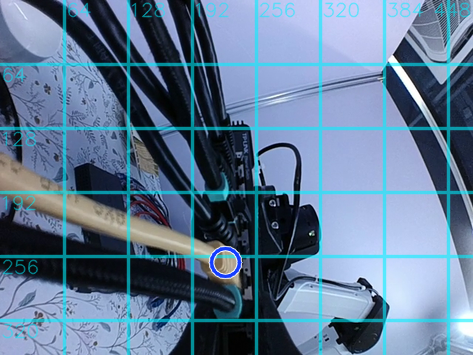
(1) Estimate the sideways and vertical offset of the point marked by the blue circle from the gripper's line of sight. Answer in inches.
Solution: 0.1 in to the left and 1.1 in up.
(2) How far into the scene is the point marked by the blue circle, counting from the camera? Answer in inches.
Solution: 3.1 in from the camera.
